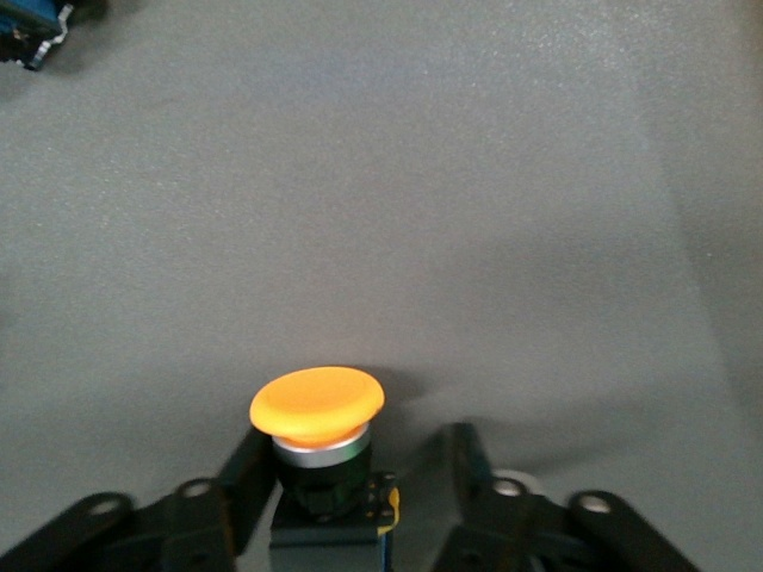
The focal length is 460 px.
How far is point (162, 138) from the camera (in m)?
0.148
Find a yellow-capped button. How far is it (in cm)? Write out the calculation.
Position in the image: (314, 408)
Edge pixels: (250, 407), (380, 407)
Size in pixels = 380 - 250 = 130 px
True size ~ 3.7 cm
Distance from the camera = focal length * true size / size in pixels = 460 * 3.7 / 130 = 13.1 cm
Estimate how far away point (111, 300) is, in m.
0.156
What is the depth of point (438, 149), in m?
0.146
